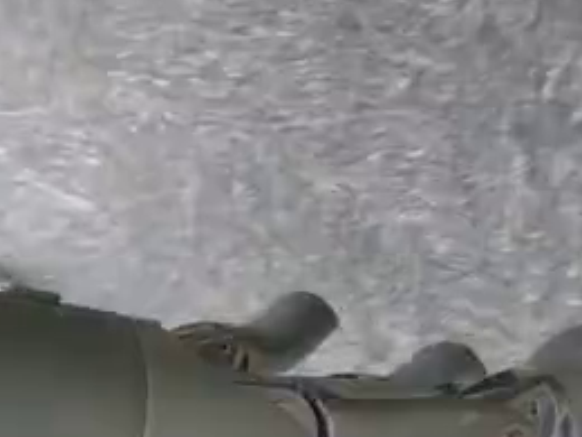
[request] For point (x=128, y=222) and point (x=247, y=39), how much farther from the camera is the first in cm?
[reply] 19.9 cm
[request] Pick the farther one: point (x=524, y=169) or point (x=191, y=50).
[reply] point (x=191, y=50)
[request] What is the distance between the camera and point (x=404, y=249) in cm?
[reply] 81.3 cm
